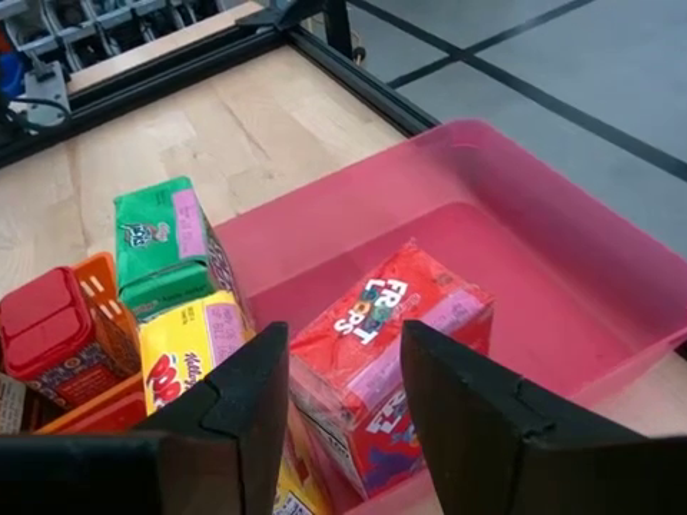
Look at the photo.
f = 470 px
In a horizontally flipped print of this photo, which half, right or left, should you tell a friend to check for the part of the green box at pixel <173, 271>?
A) right
B) left
Answer: A
To get the green box at pixel <173, 271> centred in the shot as soon as possible, should the camera turn right or left?
A) left
B) right
Answer: A
